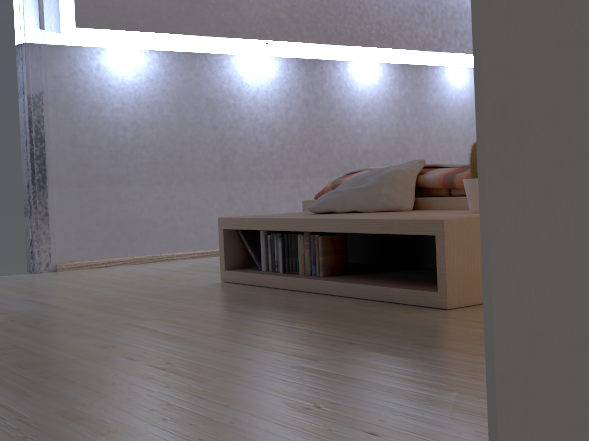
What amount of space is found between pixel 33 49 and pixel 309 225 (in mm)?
2325

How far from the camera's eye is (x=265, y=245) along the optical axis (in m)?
4.02

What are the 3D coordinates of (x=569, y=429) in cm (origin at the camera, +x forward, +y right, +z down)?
(116, 36, 27)

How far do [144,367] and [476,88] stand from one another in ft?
4.75

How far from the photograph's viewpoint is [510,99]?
42.9 inches

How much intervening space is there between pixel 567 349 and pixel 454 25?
5.81 m

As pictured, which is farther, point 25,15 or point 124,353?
point 25,15

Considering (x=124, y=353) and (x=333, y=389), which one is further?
(x=124, y=353)

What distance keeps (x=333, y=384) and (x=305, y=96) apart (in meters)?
4.34

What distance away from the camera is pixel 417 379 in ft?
6.54

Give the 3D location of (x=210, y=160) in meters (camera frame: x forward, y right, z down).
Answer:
(5.72, -0.54, -0.39)

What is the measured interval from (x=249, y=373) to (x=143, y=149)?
11.5 feet

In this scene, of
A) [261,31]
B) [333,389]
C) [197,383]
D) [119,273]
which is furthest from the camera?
[261,31]

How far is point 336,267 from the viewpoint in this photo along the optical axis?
3.73 m

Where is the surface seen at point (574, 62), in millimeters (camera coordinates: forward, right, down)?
(1161, 366, -207)

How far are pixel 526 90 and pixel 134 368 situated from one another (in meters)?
1.46

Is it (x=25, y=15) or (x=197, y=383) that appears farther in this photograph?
(x=25, y=15)

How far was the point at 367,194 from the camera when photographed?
3967 mm

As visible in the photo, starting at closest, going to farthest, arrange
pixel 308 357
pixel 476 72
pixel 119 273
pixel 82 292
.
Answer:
pixel 476 72
pixel 308 357
pixel 82 292
pixel 119 273

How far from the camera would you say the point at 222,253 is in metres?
4.18

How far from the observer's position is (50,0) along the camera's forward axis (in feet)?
16.7

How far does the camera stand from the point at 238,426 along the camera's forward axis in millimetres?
1671

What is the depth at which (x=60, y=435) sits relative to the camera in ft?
5.47
